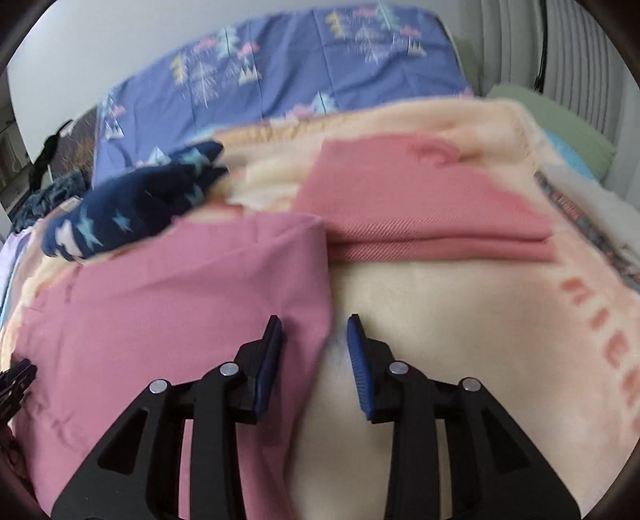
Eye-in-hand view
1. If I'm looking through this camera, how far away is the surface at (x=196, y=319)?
Maybe 12.1cm.
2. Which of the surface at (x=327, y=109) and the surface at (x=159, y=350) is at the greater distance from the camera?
I'd go with the surface at (x=327, y=109).
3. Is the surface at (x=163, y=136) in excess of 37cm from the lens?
Yep
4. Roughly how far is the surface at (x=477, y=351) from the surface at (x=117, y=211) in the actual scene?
Close to 31.7cm.
